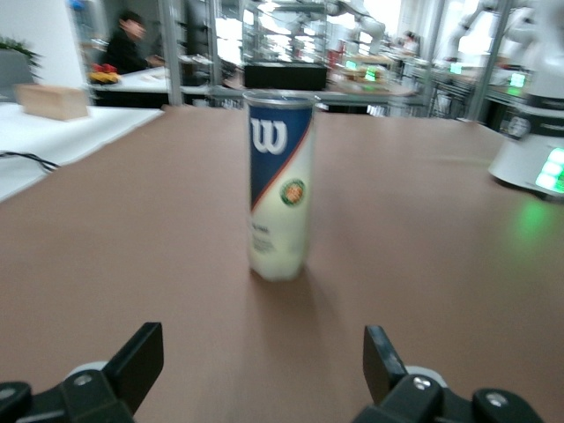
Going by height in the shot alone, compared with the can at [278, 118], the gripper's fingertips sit lower.
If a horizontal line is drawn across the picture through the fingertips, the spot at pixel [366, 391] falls below it.
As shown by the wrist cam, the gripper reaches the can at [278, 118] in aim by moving up.
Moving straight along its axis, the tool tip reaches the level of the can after 7 inches.
